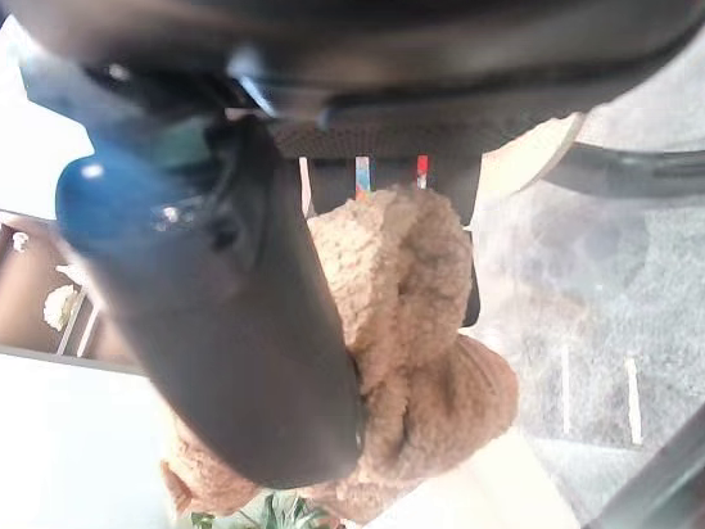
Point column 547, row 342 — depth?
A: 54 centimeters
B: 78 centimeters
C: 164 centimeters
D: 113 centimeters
B: 78 centimeters
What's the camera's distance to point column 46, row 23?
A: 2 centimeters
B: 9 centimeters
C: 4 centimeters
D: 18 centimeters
C: 4 centimeters
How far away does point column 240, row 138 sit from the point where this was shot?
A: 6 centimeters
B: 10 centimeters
A: 6 centimeters
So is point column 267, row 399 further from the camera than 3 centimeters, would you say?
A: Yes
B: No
A: Yes
